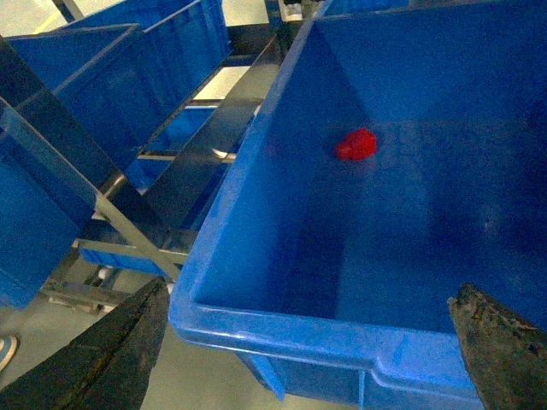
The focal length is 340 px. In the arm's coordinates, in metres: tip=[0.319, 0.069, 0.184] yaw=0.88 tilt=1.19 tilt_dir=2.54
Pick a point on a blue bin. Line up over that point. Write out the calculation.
Blue bin: at (326, 265)
Spot straight below the gripper: (331, 357)
Offset right in the picture ≈ -0.012 m
Offset up in the picture ≈ 0.154 m
Picture right, in the arm's axes = (cos(yaw), sin(yaw)) = (cos(0.88), sin(0.88)) = (0.637, 0.771)
Picture up, in the arm's axes = (-sin(yaw), cos(yaw)) = (-0.771, 0.637)
Move = offset right × picture right + offset up × picture up = -0.012 × (0.637, 0.771) + 0.154 × (-0.771, 0.637) = (-0.126, 0.089) m
Target = tip + move = (0.319, 0.069) + (-0.126, 0.089) = (0.193, 0.158) m
Distance to move = √((-0.126)² + 0.089²) = 0.154 m
Already lined up (within 0.02 m)? 0.154 ≥ 0.02, so no
